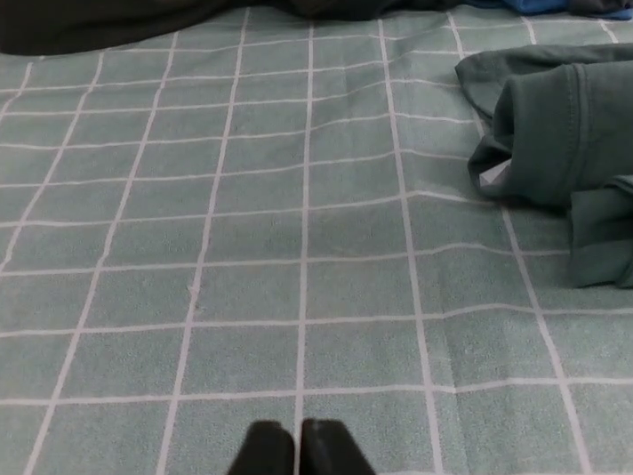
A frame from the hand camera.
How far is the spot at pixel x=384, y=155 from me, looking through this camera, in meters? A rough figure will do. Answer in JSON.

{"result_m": 0.42}

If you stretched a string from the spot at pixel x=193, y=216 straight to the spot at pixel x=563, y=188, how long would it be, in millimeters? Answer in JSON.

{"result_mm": 170}

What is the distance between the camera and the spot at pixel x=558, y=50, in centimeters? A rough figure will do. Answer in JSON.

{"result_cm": 48}

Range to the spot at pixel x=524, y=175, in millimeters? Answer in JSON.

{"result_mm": 341}

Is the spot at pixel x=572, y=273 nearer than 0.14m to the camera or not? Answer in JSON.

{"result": false}

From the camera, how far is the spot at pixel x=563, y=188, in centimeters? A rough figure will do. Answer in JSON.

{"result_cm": 34}

